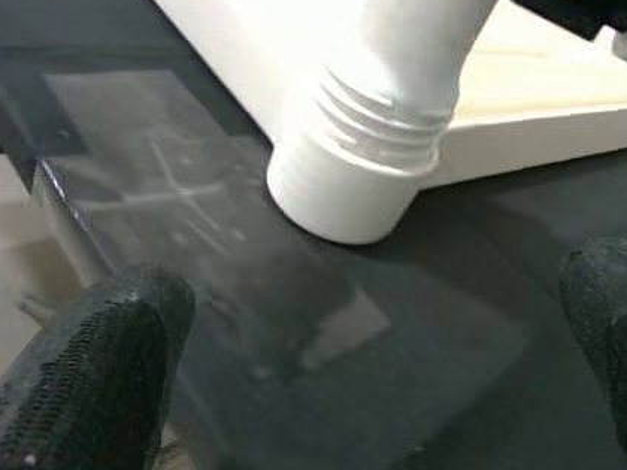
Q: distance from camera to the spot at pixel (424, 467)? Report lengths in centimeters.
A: 16 cm.
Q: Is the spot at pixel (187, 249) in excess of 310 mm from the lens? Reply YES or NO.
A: NO.
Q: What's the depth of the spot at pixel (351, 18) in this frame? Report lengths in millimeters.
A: 177 mm.
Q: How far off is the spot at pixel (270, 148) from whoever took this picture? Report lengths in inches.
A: 10 in.
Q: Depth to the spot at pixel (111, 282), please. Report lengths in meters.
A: 0.09 m.
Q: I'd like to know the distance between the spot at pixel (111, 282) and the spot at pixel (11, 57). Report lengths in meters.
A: 0.18 m.
